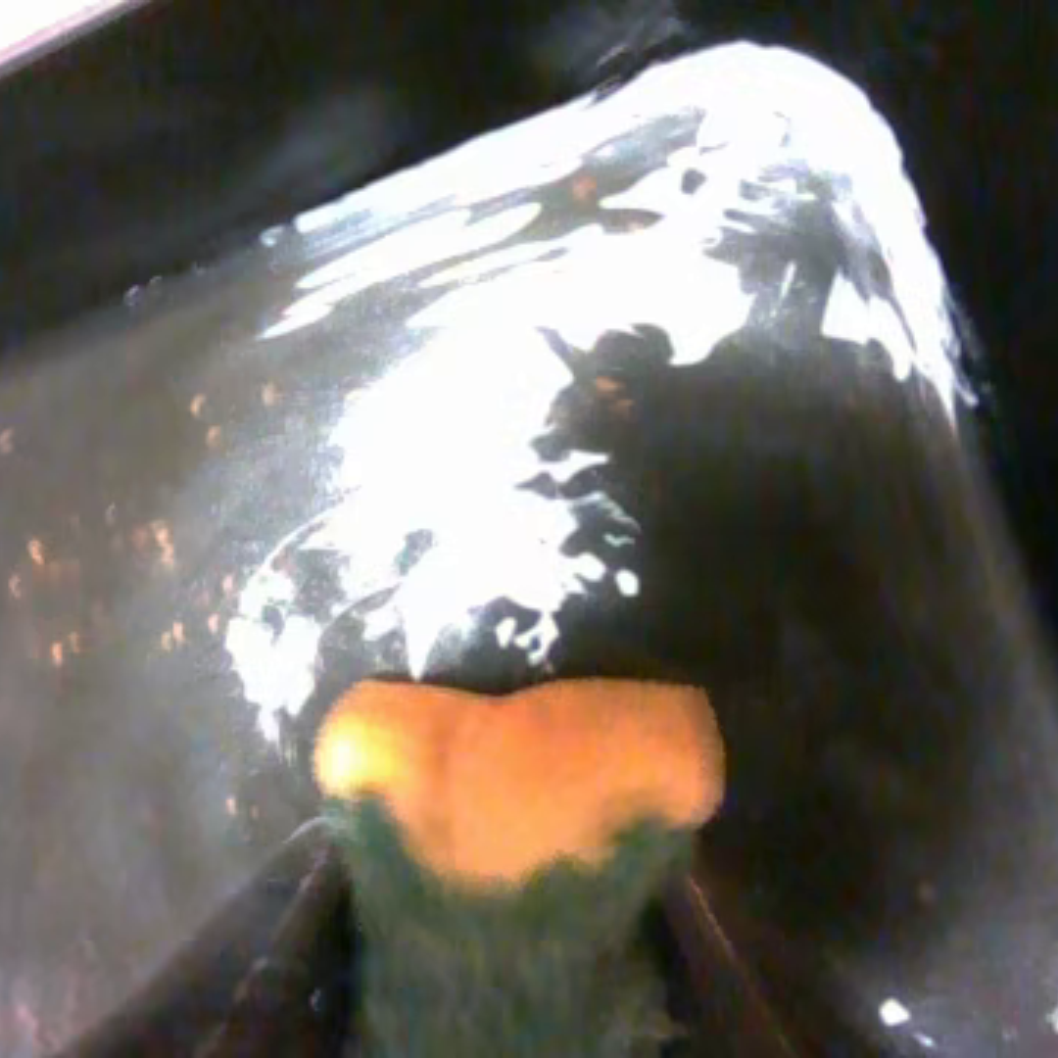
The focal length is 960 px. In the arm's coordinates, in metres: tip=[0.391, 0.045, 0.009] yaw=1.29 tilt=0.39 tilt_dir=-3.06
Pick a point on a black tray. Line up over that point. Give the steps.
Black tray: at (80, 177)
Spot straight below the gripper: (492, 875)
Gap right in the image: about -0.043 m
Gap up in the image: about 0.069 m
Image right, in the arm's axes = (cos(yaw), sin(yaw)) = (cos(1.29), sin(1.29)) = (0.277, 0.961)
Image up, in the arm's axes = (-sin(yaw), cos(yaw)) = (-0.961, 0.277)
Move = gap right * image right + gap up * image up = -0.043 * (0.277, 0.961) + 0.069 * (-0.961, 0.277) = (-0.078, -0.022) m
Goal = tip + move = (0.391, 0.045) + (-0.078, -0.022) = (0.313, 0.023) m
Distance to move = sqrt((-0.078)^2 + (-0.022)^2) = 0.081 m
Lined up to begin with (within 0.02 m)? 0.081 >= 0.02, so no
